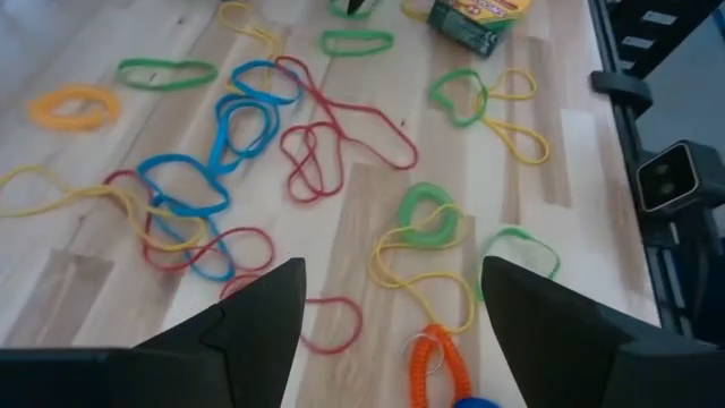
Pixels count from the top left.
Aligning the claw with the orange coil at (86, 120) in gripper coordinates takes 0.222 meters to the left and 0.023 meters up.
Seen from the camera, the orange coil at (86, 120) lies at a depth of 0.276 meters.
